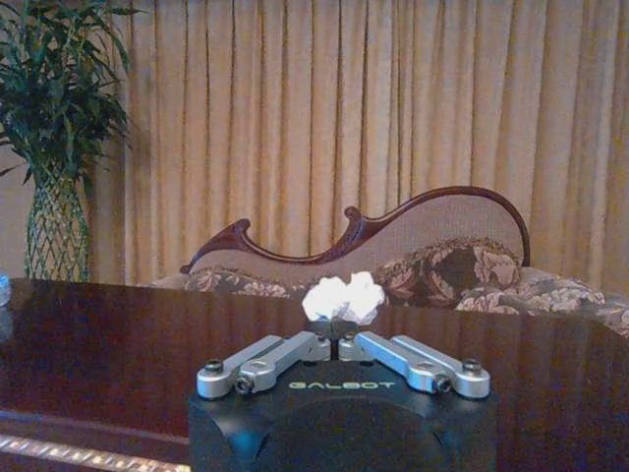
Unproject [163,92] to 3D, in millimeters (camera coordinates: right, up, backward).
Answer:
(-986, 980, -2576)

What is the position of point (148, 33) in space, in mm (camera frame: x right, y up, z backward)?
(-1081, 1371, -2558)

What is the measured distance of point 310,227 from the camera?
2.465 meters

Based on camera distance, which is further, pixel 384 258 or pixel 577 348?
pixel 384 258

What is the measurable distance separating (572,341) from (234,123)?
233.1 cm

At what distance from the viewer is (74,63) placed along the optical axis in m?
2.062

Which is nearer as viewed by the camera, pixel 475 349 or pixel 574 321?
pixel 475 349

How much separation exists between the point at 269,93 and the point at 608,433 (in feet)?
7.940

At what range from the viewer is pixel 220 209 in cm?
259.0

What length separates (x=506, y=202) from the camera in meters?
1.740

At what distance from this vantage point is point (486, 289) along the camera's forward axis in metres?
1.226

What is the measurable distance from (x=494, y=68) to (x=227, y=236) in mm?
1786

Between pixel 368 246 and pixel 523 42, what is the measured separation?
150.1cm

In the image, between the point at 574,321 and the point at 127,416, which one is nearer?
the point at 127,416

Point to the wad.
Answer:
(343, 298)

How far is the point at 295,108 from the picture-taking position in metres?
2.406

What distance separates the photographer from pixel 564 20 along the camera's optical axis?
2111 mm

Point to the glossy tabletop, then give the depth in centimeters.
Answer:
[119, 339], 51.5 centimeters

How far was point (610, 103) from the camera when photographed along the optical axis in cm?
207.2
